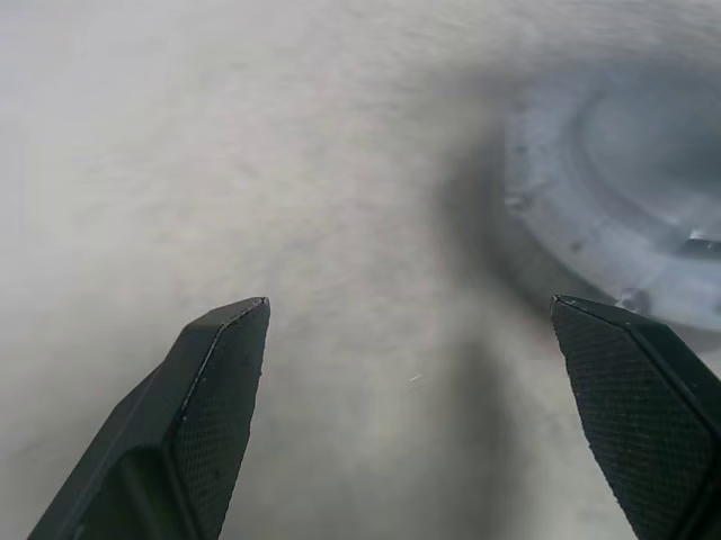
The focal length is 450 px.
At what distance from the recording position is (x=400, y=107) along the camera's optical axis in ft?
0.545

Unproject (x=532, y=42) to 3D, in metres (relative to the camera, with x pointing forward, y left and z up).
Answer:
(0.187, -0.074, 0.100)

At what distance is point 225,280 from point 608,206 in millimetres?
104

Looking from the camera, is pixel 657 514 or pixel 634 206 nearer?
pixel 657 514

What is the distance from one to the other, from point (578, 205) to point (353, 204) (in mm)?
66

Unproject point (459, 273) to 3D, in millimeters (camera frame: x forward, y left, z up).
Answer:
(127, -28, 0)

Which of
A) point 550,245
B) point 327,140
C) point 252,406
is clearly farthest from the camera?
point 327,140

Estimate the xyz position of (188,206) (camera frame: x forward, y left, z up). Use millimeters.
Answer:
(143, 56, 22)

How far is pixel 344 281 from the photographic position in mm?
125

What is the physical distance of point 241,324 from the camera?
0.267ft

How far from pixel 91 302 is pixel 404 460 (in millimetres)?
97

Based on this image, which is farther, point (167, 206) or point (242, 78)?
point (242, 78)

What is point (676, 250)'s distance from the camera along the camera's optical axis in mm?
98

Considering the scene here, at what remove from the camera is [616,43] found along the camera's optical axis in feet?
0.618

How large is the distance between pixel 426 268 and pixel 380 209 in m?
0.026

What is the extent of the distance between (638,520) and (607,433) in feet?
0.044

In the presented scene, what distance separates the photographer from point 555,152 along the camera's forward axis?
119 millimetres

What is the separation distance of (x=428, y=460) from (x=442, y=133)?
4.33 inches

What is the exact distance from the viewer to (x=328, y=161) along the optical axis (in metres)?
0.152

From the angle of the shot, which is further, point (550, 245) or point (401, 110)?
point (401, 110)

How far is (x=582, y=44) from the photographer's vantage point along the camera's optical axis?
0.187m

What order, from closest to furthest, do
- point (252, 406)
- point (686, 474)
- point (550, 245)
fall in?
point (686, 474) < point (252, 406) < point (550, 245)

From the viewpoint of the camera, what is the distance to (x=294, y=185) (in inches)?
5.77
